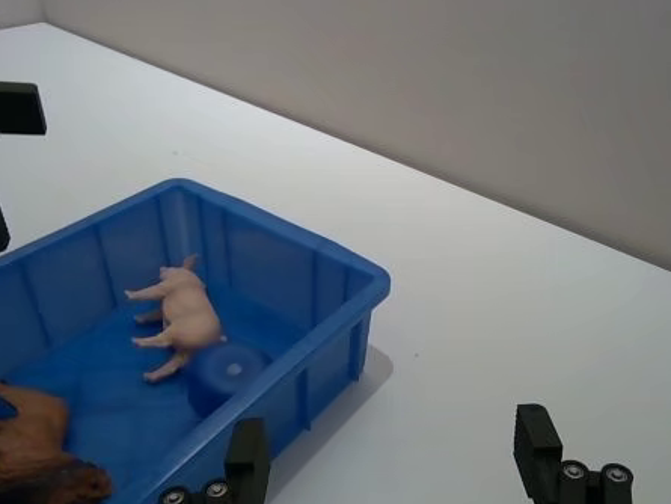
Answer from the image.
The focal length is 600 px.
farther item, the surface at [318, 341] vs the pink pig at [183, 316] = The pink pig at [183, 316]
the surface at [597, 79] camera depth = 0.447 meters
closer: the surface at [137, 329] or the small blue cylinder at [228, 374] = The small blue cylinder at [228, 374]
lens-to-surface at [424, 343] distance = 0.391 meters
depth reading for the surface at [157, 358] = 0.366 meters
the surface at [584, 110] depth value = 0.464 meters
